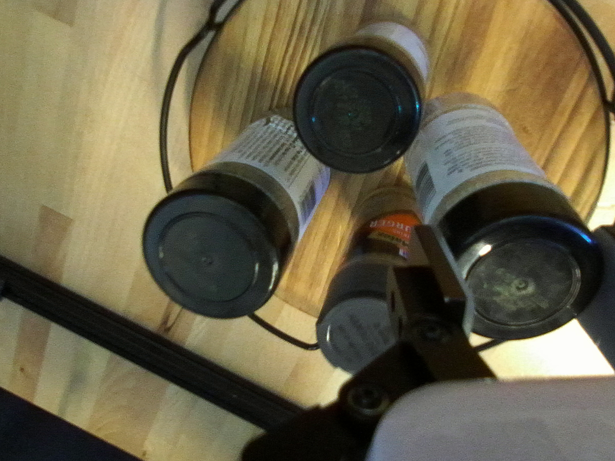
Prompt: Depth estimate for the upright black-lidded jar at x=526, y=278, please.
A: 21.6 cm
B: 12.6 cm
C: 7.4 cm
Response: B

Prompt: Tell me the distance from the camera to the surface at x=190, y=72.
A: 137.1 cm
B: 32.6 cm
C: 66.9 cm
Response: B

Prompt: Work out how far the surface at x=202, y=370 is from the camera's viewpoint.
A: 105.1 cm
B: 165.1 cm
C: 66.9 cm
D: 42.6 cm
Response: D

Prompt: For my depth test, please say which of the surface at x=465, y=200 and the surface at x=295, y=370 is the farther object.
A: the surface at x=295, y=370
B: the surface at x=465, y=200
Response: A

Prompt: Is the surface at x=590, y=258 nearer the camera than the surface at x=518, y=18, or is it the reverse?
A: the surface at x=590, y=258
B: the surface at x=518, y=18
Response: A

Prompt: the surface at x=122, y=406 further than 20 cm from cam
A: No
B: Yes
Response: B

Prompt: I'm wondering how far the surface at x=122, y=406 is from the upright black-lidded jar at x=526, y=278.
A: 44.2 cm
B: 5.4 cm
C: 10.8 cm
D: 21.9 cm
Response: A

